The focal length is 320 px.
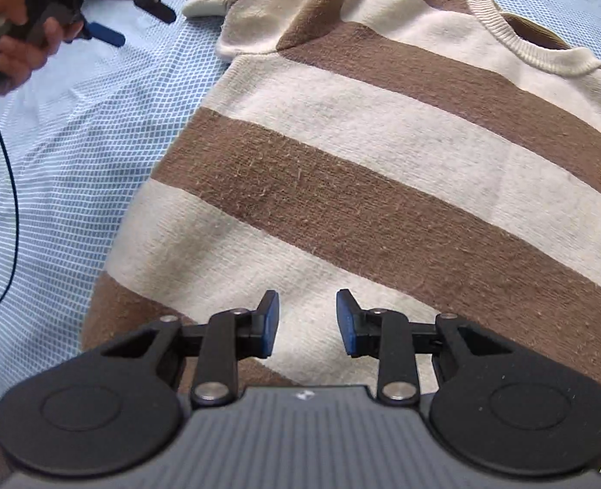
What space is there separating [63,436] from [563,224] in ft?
0.883

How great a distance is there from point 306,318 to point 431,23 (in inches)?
11.26

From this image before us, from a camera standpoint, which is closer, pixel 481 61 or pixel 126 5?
pixel 481 61

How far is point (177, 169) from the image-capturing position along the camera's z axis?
22.8 centimetres

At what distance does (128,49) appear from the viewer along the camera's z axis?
335 mm

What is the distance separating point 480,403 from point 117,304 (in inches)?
8.65

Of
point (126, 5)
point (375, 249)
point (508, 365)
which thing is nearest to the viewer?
point (508, 365)

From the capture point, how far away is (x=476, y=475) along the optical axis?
0.118ft

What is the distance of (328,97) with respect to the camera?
23.4 cm

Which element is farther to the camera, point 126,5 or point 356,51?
point 126,5

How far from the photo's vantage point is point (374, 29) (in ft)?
0.811

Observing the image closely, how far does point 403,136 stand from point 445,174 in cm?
4.0

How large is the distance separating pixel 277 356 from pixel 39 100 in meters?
0.506

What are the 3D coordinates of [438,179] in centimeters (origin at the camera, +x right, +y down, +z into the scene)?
(9.2, -4.3, 20.0)

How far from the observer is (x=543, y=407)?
0.045m

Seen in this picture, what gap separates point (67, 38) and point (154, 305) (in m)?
0.280

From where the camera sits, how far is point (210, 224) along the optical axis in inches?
8.30

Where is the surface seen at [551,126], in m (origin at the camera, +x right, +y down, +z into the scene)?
(0.206, -0.094, 0.193)

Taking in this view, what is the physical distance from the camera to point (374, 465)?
4.2 centimetres

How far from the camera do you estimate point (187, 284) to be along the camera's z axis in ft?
0.674

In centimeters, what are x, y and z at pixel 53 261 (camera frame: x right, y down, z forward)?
(-23.9, 1.8, 24.7)

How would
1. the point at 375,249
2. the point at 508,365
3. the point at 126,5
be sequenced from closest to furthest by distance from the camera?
the point at 508,365 → the point at 375,249 → the point at 126,5
